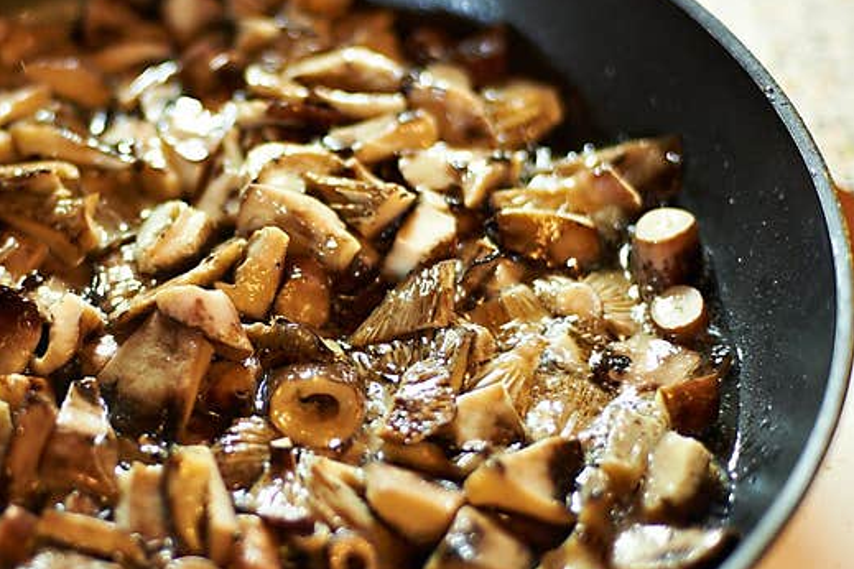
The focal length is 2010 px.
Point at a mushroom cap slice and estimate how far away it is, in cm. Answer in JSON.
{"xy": [529, 481], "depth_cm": 42.9}
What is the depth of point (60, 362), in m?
0.459
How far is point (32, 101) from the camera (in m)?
0.520
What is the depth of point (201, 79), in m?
0.528
